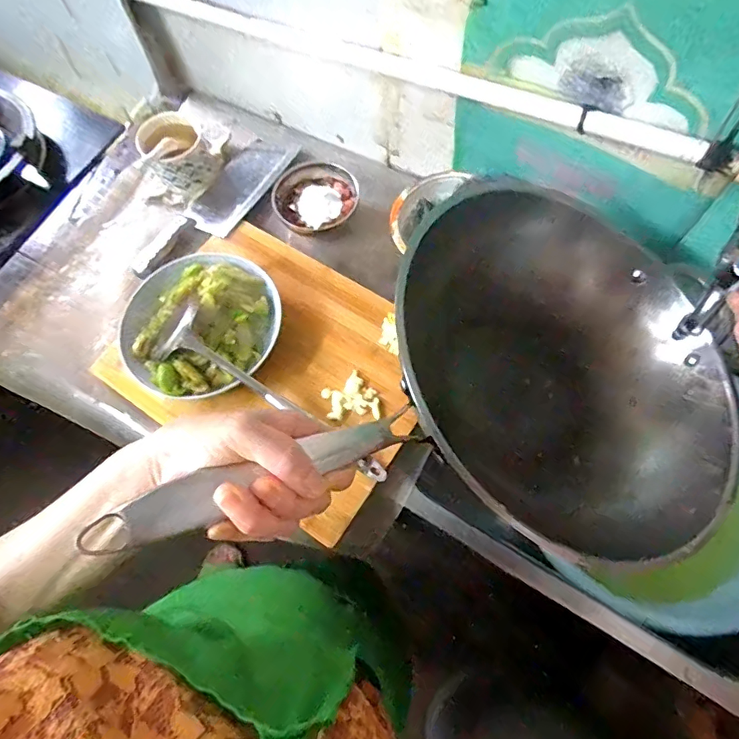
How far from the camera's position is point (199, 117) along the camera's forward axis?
0.78 meters

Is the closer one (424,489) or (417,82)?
(417,82)

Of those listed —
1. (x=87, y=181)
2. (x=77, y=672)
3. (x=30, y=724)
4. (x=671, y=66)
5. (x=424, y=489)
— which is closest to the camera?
(x=30, y=724)

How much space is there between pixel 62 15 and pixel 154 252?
519 mm

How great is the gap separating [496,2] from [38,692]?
60.3 cm

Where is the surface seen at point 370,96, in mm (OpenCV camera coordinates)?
(1, -366, 661)

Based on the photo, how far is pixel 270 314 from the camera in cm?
58.6

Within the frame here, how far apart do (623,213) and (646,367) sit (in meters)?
0.19

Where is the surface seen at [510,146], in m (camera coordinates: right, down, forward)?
(0.160, -0.254, 0.561)

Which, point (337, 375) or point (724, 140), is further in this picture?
point (337, 375)

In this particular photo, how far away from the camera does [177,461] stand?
26.8 centimetres

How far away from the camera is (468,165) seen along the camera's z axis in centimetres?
62.2

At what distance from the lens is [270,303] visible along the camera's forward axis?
585 mm

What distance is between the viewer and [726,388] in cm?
46.7

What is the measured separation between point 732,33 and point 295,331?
511mm

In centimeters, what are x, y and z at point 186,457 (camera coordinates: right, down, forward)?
(-10.0, 4.8, 26.5)

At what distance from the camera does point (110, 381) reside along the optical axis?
60.8 cm

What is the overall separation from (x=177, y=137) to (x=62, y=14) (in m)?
0.41

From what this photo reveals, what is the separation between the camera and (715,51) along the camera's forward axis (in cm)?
39.5

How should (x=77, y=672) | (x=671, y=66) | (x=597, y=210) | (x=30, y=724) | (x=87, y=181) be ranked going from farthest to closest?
1. (x=87, y=181)
2. (x=597, y=210)
3. (x=671, y=66)
4. (x=77, y=672)
5. (x=30, y=724)

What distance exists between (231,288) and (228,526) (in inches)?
14.64

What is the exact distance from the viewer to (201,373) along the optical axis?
0.56 metres

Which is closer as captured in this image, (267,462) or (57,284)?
(267,462)
